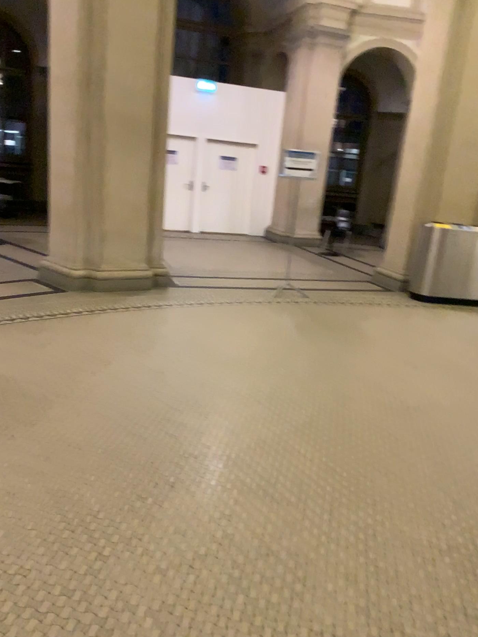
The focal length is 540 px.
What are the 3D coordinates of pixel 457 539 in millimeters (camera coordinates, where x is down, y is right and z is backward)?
(985, 974, -2414)

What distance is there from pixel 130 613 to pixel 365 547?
1005mm

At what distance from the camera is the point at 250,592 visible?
6.49 feet

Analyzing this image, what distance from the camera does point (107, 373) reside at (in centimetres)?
379

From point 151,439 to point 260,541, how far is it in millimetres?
956

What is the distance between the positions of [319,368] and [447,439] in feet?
4.06

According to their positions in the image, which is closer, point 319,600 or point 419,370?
point 319,600

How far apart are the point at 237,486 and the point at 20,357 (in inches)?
82.2

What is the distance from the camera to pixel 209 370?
403cm

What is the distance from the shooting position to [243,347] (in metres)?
4.62

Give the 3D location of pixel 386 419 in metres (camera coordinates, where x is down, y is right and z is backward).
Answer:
(0.66, 0.96, -3.52)

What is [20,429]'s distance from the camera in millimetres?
2940

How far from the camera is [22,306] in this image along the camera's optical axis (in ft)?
16.0

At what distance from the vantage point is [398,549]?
2.29 metres

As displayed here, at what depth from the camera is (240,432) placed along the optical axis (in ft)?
10.4

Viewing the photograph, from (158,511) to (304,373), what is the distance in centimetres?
206

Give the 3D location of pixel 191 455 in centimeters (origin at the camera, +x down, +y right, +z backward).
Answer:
(72, -25, -286)

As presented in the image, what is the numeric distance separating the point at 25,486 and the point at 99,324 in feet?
7.90

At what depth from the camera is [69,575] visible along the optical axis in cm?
198
